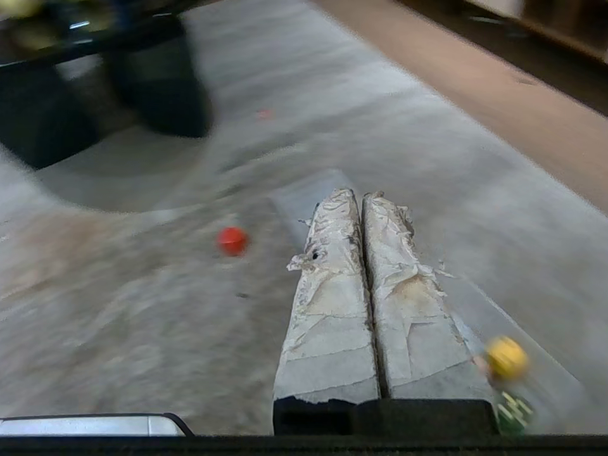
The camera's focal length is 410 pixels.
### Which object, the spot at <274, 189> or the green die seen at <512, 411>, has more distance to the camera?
The spot at <274, 189>.

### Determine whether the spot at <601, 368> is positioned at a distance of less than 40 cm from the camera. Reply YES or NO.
NO.

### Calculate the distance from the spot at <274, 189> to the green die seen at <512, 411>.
~71.9 cm.

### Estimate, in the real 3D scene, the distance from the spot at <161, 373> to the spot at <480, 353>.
~58.8 cm.

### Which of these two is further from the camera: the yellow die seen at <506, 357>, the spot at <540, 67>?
The spot at <540, 67>.

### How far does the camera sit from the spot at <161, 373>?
~77.2 cm.

